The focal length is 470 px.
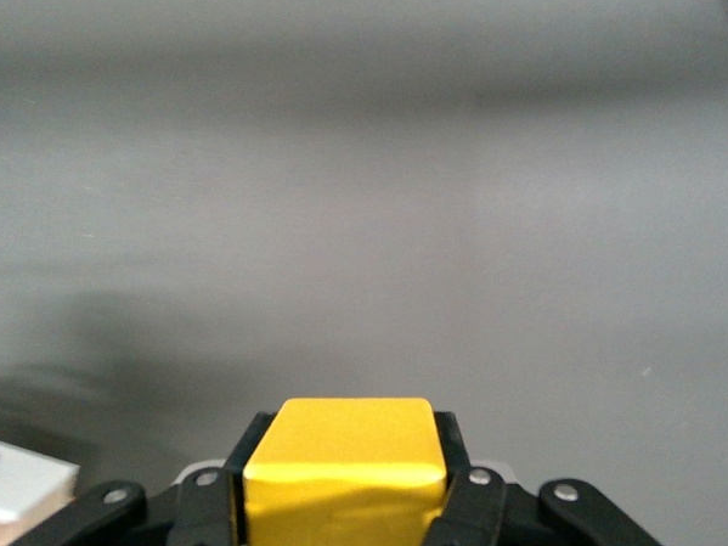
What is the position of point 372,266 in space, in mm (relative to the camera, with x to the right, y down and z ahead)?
(10, -7, 550)

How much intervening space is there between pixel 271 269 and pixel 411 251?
0.165 meters

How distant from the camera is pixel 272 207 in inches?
21.49

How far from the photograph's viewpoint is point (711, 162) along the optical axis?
1.670 feet

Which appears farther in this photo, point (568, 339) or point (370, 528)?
point (568, 339)

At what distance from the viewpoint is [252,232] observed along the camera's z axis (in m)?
0.552

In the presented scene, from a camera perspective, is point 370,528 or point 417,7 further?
point 417,7

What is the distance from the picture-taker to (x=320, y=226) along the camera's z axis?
0.546m

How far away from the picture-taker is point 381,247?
0.546 metres

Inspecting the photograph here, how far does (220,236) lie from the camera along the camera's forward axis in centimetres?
55.5

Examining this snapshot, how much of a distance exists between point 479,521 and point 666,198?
54.7 cm

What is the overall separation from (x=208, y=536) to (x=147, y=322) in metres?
0.541

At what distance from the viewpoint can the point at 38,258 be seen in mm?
574

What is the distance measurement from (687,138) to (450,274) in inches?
11.81

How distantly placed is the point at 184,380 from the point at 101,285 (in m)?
0.152

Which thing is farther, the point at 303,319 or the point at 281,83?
the point at 303,319

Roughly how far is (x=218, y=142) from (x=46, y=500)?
399mm

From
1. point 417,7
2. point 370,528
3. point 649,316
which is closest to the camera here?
point 370,528

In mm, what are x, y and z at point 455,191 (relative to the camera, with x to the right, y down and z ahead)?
(103, -92, 531)

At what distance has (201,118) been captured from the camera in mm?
535

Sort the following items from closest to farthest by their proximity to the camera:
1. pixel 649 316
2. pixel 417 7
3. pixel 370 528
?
pixel 370 528 → pixel 417 7 → pixel 649 316

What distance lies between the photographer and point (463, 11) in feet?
1.644

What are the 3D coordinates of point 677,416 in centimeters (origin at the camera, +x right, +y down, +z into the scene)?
(38.2, 17.5, 55.6)
